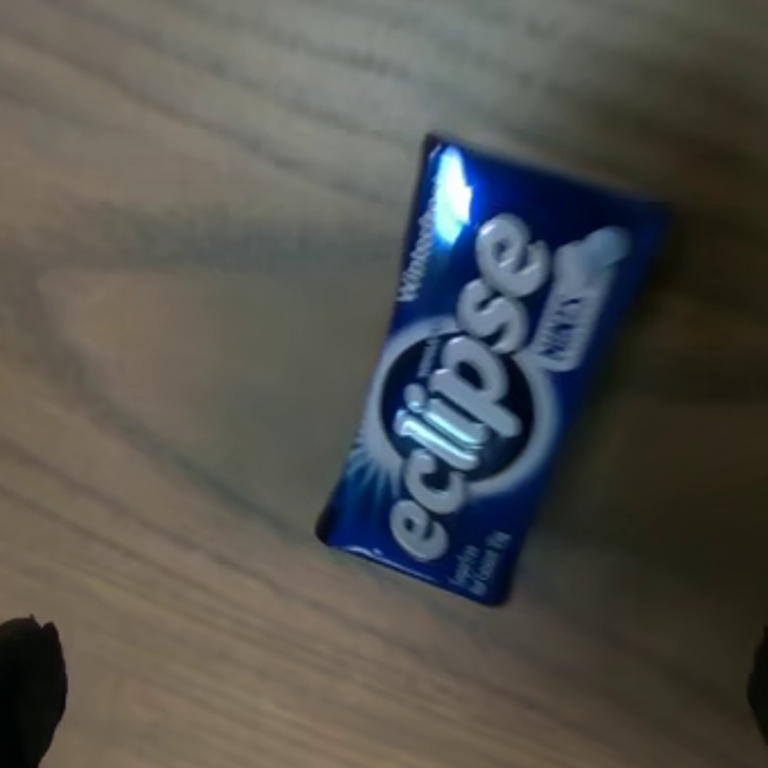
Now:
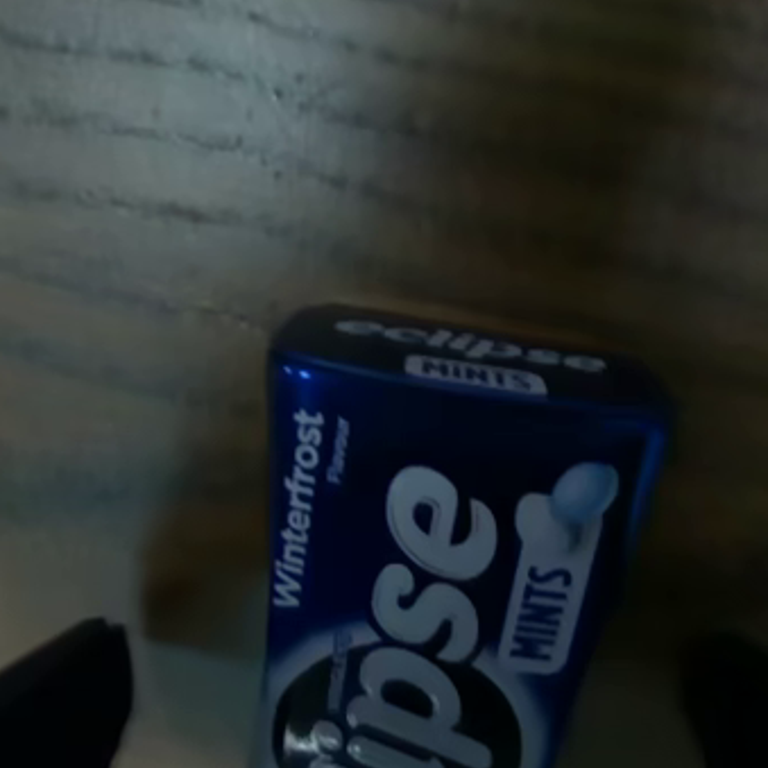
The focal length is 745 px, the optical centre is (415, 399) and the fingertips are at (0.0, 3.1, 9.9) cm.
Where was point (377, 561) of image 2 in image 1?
[466, 276]
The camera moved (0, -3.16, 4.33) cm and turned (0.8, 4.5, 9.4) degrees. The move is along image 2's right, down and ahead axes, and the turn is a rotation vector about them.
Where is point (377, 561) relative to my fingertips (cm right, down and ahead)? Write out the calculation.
Same point in image 1: (466, 276)
Lens distortion: small
Corrected for the turn = (466, 276) rotated by (-0.8, -4.5, -9.4) degrees = (388, 285)
Parallax in y = 285 - 561 = -276 px
Pixels from centre = 285 - 399 = -114 px
Depth = (focal length × move down - pixels from centre × move ahead) / parallax = (745 × (-3.16) - (-114) × 4.33) / (-276) = (-2354.2 - (-493.62)) / (-276) = -1860.58 / (-276) = 6.7 cm
Right of the camera = (x - centre x) × depth / focal length = (377 - 415) × 6.7 / 745 = -0.3 cm
Down from the camera = (y - centre y) × depth / focal length = (561 - 399) × 6.7 / 745 = 1.5 cm
From the fingertips = (right, down, depth) - fingertips = (-0.3, 1.5, 6.7) - (0.0, 3.1, 9.9) = (-0.3, -1.6, -3.2) cm
Between the fingers? no
